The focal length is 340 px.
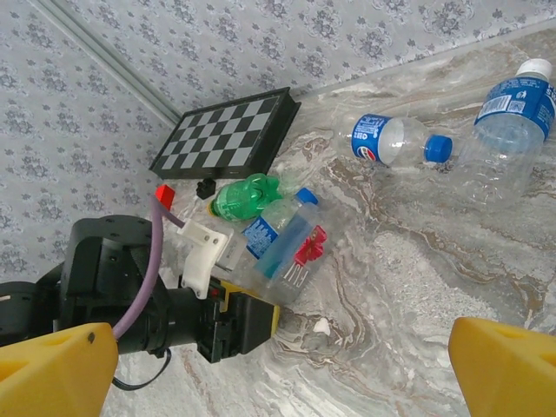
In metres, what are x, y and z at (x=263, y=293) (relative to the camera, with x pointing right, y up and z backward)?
(-0.018, -0.100, -0.403)

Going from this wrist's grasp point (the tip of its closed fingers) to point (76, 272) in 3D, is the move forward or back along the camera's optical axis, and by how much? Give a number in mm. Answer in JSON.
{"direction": "forward", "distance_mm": 163}

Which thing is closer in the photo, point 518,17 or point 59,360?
point 59,360

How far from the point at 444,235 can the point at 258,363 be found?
10.05 inches

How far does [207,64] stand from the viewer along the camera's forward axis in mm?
714

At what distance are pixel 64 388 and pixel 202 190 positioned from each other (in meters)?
0.589

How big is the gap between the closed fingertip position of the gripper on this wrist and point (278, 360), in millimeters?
325

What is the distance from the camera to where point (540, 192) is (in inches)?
12.68

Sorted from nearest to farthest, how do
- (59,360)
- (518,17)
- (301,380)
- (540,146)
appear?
(59,360)
(540,146)
(301,380)
(518,17)

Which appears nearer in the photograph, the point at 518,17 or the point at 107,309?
the point at 107,309

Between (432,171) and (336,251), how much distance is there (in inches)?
5.88

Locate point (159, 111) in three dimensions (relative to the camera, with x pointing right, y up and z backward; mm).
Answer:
(-306, 249, -865)

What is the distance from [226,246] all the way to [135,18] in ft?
1.871

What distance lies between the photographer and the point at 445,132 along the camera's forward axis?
42.3 cm

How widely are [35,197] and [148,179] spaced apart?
0.248 meters

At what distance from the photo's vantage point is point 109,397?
0.516m

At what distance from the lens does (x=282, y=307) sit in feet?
1.389

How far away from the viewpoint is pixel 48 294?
0.284 m

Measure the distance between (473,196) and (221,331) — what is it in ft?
0.933

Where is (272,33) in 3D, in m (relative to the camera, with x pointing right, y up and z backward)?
(-0.012, 0.311, -0.598)

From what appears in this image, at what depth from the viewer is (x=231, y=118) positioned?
2.274ft

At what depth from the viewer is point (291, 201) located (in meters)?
0.461

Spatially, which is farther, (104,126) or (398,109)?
(104,126)

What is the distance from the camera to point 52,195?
2.229 ft

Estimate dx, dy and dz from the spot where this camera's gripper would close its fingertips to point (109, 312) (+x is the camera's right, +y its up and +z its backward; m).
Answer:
(-0.141, -0.050, -0.185)

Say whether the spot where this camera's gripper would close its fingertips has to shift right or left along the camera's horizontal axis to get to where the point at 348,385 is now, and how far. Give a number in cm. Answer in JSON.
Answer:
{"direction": "right", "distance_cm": 6.7}

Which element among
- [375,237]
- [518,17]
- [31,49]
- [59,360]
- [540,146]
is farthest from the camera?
[31,49]
